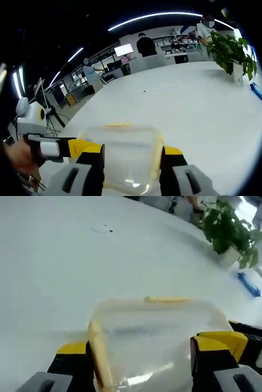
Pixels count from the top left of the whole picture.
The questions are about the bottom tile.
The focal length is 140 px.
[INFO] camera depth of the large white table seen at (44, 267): 20.6 cm
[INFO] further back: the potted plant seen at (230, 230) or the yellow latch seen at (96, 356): the potted plant
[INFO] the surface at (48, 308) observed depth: 16.8 cm
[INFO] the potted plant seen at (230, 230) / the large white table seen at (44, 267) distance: 68.7 cm
